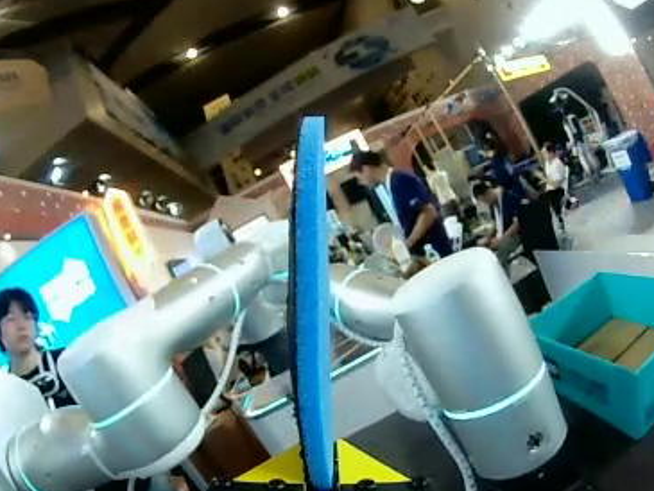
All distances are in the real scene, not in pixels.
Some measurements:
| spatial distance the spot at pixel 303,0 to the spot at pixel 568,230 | 5.21 m |
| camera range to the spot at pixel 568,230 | 4.03 m |
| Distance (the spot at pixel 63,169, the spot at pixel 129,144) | 1.17 m |
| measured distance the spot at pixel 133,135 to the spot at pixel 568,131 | 7.15 m |
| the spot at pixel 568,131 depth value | 5.43 m |
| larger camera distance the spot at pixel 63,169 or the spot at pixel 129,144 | the spot at pixel 129,144 |
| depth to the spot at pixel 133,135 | 5.17 m |
